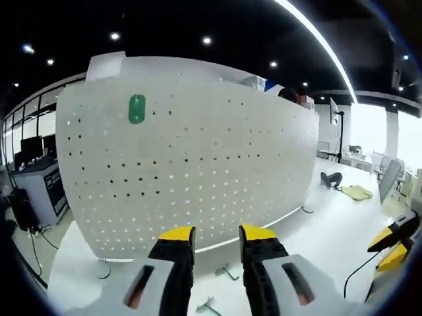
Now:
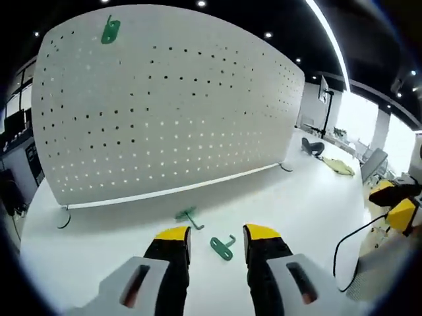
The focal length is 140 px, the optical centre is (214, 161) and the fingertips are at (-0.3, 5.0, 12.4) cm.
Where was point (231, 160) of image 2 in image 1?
[254, 212]
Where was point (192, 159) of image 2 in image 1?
[217, 217]
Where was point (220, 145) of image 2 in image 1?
[242, 200]
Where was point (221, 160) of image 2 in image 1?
[244, 214]
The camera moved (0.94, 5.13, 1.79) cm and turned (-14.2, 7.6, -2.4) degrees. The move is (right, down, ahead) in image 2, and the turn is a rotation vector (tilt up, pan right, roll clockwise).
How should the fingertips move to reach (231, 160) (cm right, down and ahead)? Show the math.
Match in image 1: (254, 212)
Lens distortion: too large to triangulate
Depth ≈ 34.7 cm
Right of the camera = (x - centre x) * depth / focal length = (231 - 214) * 34.7 / 140 = 4.2 cm
Down from the camera = (y - centre y) * depth / focal length = (160 - 161) * 34.7 / 140 = -0.2 cm
Offset = (right, down, depth) - fingertips = (4.2, -0.2, 34.7) - (-0.3, 5.0, 12.4) = (4.5, -5.2, 22.3) cm
Between the fingers? no
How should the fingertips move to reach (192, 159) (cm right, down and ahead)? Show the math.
Match in image 1: (217, 217)
Lens distortion: too large to triangulate
Depth ≈ 28.4 cm
Right of the camera = (x - centre x) * depth / focal length = (192 - 214) * 28.4 / 140 = -4.5 cm
Down from the camera = (y - centre y) * depth / focal length = (159 - 161) * 28.4 / 140 = -0.4 cm
Offset = (right, down, depth) - fingertips = (-4.5, -0.4, 28.4) - (-0.3, 5.0, 12.4) = (-4.2, -5.4, 16.0) cm
Between the fingers? no
